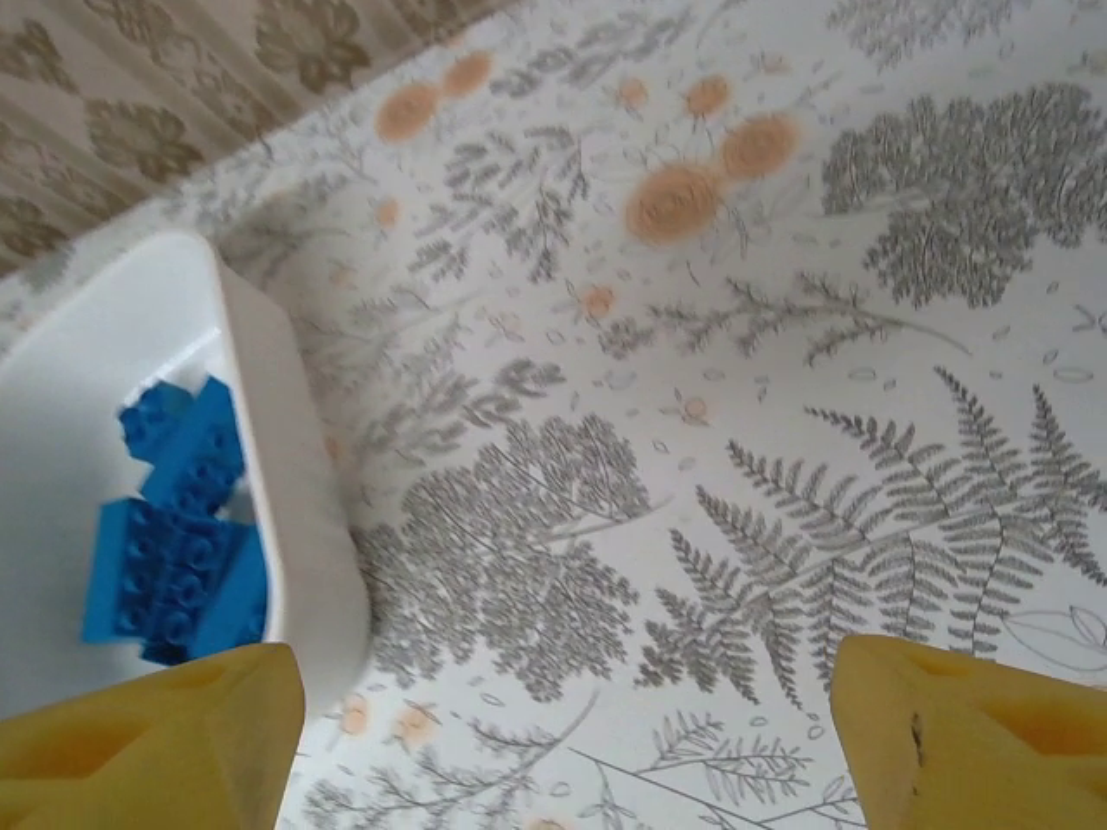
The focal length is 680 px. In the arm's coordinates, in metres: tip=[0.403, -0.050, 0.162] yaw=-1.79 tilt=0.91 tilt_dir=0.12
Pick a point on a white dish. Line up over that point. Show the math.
White dish: pixel (166, 312)
Going straight down, the gripper lands at: (743, 686)
Error right in the picture ≈ -0.265 m
Error up in the picture ≈ 0.186 m
Picture right, in the arm's axes = (cos(yaw), sin(yaw)) = (cos(-1.79), sin(-1.79)) = (-0.217, -0.976)
Picture up, in the arm's axes = (-sin(yaw), cos(yaw)) = (0.976, -0.217)
Move = error right · picture right + error up · picture up = -0.265 · (-0.217, -0.976) + 0.186 · (0.976, -0.217) = (0.239, 0.218) m
New position = tip + move = (0.403, -0.050) + (0.239, 0.218) = (0.642, 0.168) m
Distance to move = √(0.239² + 0.218²) = 0.323 m
Lined up before the move (within 0.02 m)? 0.323 ≥ 0.02, so no
